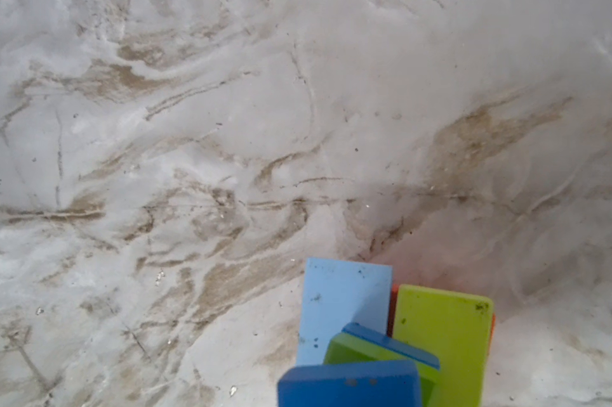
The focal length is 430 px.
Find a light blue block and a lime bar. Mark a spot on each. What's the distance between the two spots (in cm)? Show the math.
Light blue block: at (347, 290), depth ≈ 13.9 cm
Lime bar: at (444, 322), depth ≈ 13.4 cm
Difference across the image ≈ 3.2 cm
Depth difference = 13.9 − 13.4 = 0.5 cm
Total distance = √(difference across the image² + depth difference²) = √(3.2² + 0.5²) = 3.2 cm
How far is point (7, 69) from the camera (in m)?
0.212
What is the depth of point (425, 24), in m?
0.183
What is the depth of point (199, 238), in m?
0.195
